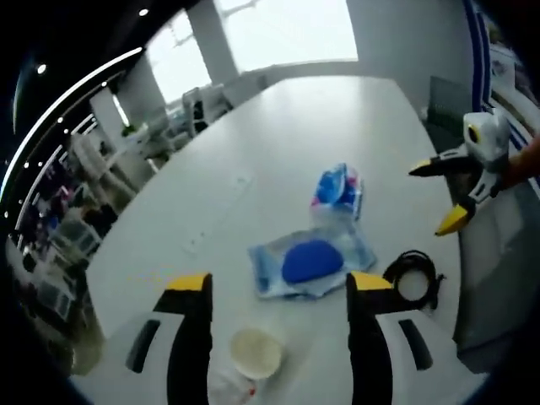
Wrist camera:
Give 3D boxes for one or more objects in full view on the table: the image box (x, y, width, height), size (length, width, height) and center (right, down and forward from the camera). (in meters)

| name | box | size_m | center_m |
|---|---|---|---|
| blue wet wipes pack | [248, 224, 127, 75] | [0.210, 0.125, 0.023] | [0.073, 0.107, 0.299] |

